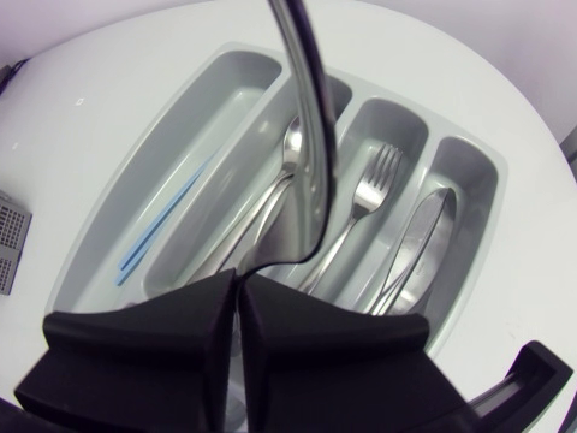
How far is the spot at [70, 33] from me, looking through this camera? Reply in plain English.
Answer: Maybe 475 millimetres.
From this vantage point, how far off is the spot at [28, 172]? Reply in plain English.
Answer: The camera is 312 millimetres from the spot at [28, 172].
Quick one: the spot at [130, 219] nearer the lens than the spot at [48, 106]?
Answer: Yes.
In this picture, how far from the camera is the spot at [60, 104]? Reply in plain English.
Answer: About 358 millimetres.
